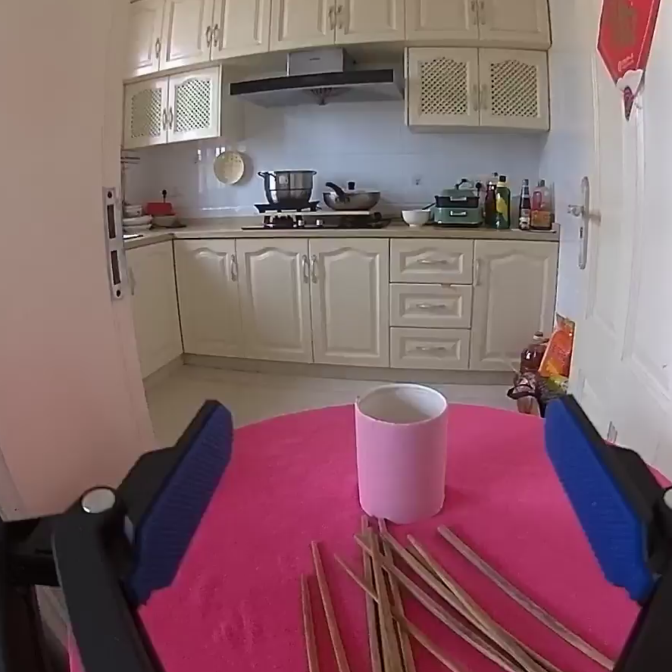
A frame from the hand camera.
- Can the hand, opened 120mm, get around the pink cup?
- Yep.
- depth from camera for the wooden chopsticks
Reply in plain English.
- In this image, the depth of the wooden chopsticks is roughly 230mm.
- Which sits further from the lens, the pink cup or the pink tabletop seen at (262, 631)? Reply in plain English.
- Checking the pink tabletop against the pink cup, the farther from the camera turns out to be the pink cup.
